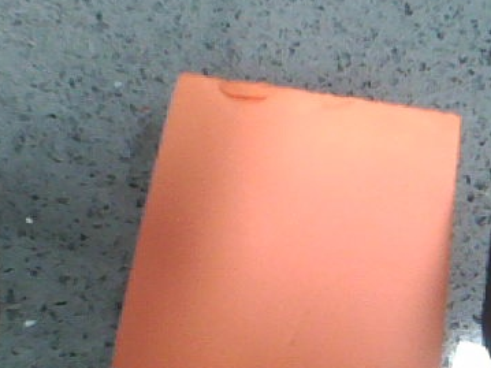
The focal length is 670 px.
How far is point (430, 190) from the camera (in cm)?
13.2
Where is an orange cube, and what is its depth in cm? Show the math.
Position in the image: (290, 274)
Opposite edges: (144, 215), (447, 276)
Span in pixels = √((447 - 144)² + (276 - 215)²) = 309 px
Physical span ≈ 5.9 cm
Distance from the camera = focal length · physical span / span in pixels = 670 · 5.9 / 309 = 12.8 cm
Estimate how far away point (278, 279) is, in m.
0.127
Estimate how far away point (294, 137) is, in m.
0.137
